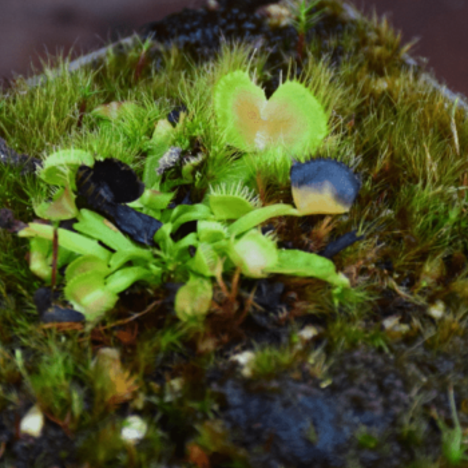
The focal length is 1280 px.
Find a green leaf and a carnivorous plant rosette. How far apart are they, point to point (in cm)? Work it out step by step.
Green leaf: pixel (269, 115), depth ≈ 22.2 cm
Carnivorous plant rosette: pixel (157, 223), depth ≈ 20.0 cm
Gap across the image ≈ 2.4 cm
Depth gap = 22.2 - 20.0 = 2.2 cm
Distance = √(gap across the image² + depth gap²) = √(2.4² + 2.2²) = 3.3 cm
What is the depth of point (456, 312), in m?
0.203
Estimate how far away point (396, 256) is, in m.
0.210
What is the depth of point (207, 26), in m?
0.268
